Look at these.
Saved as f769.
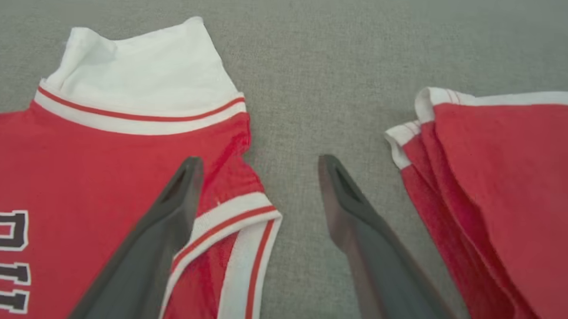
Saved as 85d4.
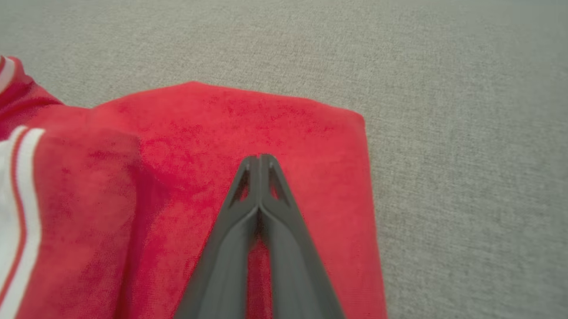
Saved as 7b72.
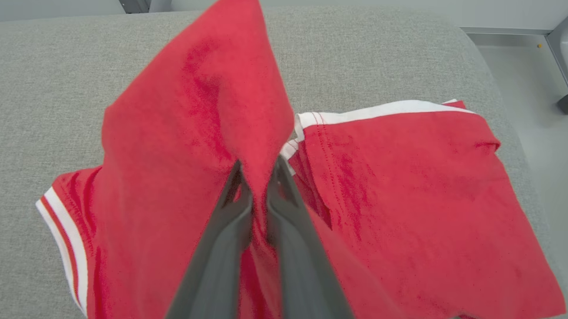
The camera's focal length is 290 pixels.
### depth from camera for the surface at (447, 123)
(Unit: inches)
Approx. 9.1 in

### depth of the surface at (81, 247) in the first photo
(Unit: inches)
Approx. 6.3 in

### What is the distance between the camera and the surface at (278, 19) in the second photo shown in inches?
Approx. 9.7 in

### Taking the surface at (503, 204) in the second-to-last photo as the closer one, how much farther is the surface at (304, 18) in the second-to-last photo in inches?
Approx. 4.1 in

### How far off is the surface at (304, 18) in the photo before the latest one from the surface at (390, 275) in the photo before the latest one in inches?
Approx. 8.2 in

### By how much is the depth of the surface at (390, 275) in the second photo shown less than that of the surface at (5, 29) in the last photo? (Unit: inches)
7.2 in

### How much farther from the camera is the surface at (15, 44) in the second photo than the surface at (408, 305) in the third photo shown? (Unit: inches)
2.5 in

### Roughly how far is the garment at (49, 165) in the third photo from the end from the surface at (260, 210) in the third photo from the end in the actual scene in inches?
Approx. 5.7 in

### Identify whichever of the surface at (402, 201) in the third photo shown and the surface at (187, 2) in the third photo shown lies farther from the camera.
The surface at (187, 2) in the third photo shown

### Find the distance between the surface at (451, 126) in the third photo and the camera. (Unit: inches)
Approx. 9.1 in

